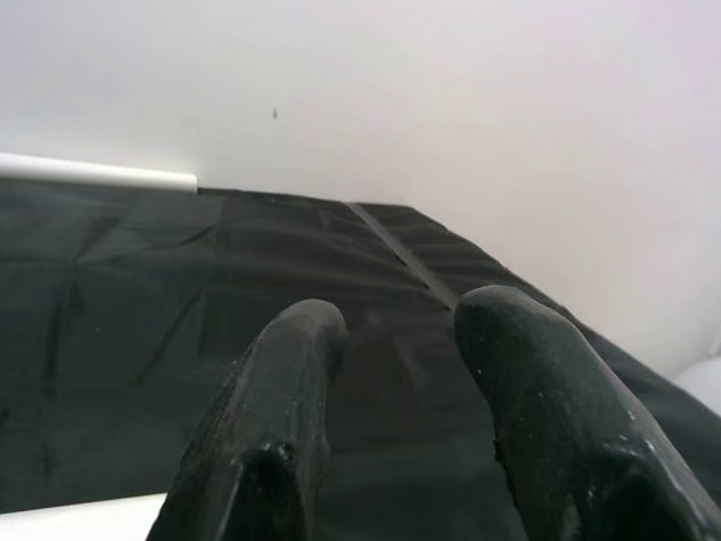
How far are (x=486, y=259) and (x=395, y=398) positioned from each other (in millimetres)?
296

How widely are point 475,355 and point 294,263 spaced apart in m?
0.296

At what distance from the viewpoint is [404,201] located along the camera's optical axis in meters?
0.638

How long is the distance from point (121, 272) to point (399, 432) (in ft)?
0.717

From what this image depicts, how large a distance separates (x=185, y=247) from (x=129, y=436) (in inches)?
8.84

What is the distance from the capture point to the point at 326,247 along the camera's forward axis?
16.99 inches

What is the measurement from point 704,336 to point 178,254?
0.991 meters

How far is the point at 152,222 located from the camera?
0.420m

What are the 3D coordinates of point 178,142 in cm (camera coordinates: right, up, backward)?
(-20.8, 14.5, -52.0)

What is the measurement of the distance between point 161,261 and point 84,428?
7.25 inches

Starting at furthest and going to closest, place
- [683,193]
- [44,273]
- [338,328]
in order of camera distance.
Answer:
[683,193] → [44,273] → [338,328]

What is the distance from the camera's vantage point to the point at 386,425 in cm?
19.3

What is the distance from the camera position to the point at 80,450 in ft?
0.527

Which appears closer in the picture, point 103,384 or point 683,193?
point 103,384

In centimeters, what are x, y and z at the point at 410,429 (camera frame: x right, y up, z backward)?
(2.1, -6.6, -19.3)

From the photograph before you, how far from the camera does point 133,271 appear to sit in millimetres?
309

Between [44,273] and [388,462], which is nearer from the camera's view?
[388,462]

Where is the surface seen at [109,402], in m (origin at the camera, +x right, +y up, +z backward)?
(-0.100, -0.053, -0.185)

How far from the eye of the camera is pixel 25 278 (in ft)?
0.899

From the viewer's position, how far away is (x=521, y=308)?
0.264ft

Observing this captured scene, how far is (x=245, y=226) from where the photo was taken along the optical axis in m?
0.455

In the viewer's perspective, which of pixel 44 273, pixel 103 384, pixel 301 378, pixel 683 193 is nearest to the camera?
pixel 301 378

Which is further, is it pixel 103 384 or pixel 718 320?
pixel 718 320
